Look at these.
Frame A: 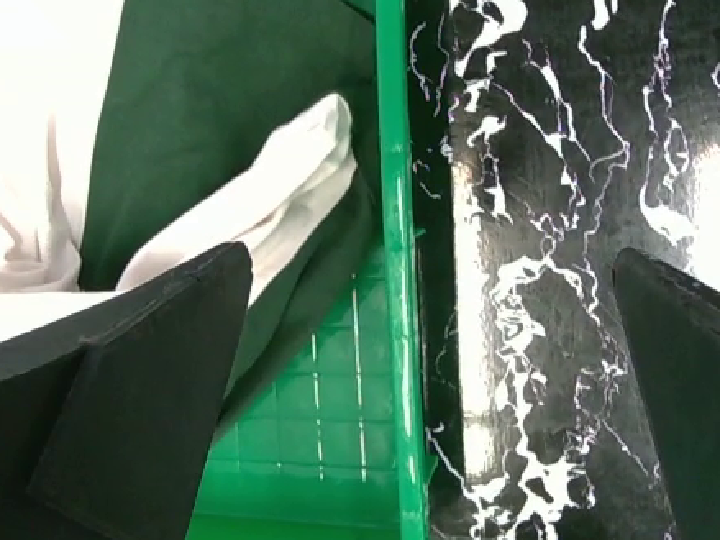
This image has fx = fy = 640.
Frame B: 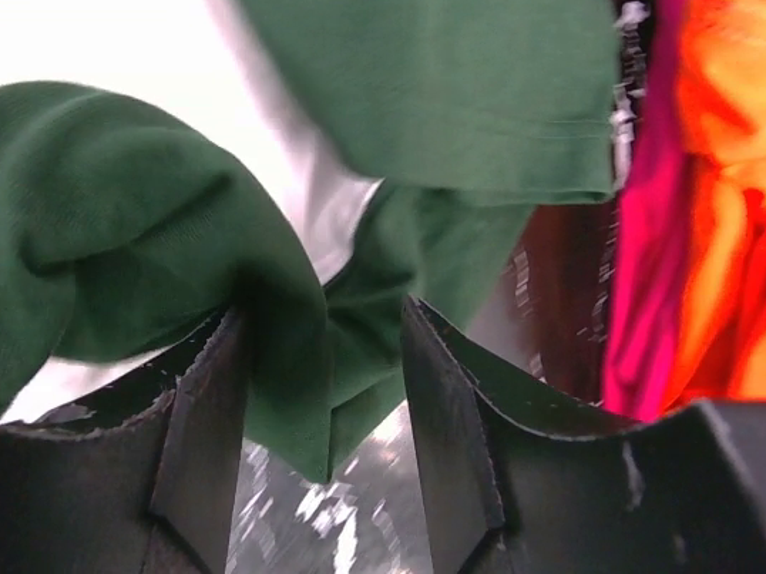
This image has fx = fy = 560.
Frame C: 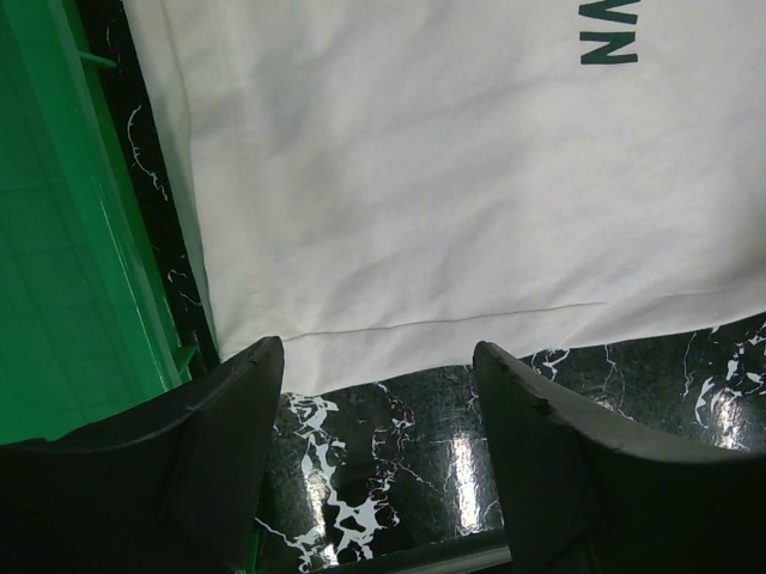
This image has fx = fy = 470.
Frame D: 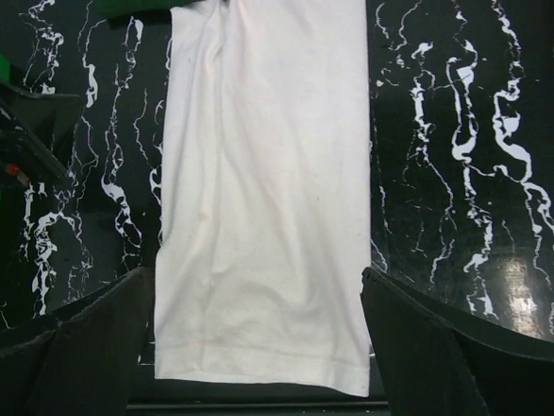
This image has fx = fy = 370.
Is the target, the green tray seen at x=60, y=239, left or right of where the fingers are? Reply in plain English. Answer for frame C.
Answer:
To reach the green tray seen at x=60, y=239, the hand has to go left.
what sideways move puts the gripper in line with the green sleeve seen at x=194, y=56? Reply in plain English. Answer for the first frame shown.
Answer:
The arm's lateral step to align the jaws with the green sleeve seen at x=194, y=56 is 11.8 cm left.
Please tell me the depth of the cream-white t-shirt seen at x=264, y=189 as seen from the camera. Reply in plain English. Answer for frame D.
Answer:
The photo places the cream-white t-shirt seen at x=264, y=189 at a depth of 34.4 cm.
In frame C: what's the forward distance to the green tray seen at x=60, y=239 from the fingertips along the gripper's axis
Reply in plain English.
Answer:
The gripper's remaining advance to be level with the green tray seen at x=60, y=239 is 6.9 cm.
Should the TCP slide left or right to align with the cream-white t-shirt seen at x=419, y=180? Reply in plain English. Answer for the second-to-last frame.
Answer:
Relative to the end effector, the cream-white t-shirt seen at x=419, y=180 falls on the right.
